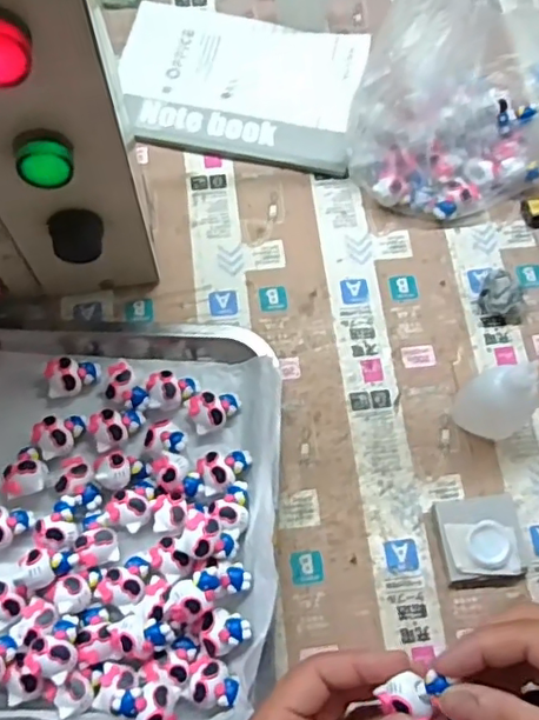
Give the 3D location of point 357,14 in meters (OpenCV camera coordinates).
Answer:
(0.075, -0.294, 0.587)

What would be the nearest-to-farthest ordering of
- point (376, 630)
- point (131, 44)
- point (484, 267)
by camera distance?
point (376, 630)
point (484, 267)
point (131, 44)

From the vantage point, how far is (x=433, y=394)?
45.3 centimetres

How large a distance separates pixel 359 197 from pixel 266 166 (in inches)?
2.98

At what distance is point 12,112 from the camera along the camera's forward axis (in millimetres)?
324

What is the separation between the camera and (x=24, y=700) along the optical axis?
353 mm

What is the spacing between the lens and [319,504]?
0.417 meters

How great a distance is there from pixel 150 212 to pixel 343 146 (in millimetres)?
156

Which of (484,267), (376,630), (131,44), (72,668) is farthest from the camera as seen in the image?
(131,44)

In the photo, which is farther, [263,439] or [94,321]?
[94,321]

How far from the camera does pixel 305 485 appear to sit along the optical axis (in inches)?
16.57

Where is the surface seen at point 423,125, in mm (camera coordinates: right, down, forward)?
(113, -171, 499)

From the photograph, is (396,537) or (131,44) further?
(131,44)

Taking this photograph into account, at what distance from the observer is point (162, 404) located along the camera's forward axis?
1.392 feet

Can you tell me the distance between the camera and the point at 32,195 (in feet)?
1.263

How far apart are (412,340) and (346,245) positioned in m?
0.089

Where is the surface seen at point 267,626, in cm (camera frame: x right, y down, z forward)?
(-0.1, 15.0, 36.0)

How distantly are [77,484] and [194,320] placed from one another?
0.141 m

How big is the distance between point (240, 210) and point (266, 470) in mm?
210

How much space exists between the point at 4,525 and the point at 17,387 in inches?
3.91

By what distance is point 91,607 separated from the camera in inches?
14.78

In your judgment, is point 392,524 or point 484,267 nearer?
point 392,524

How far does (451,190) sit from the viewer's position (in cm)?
50.0
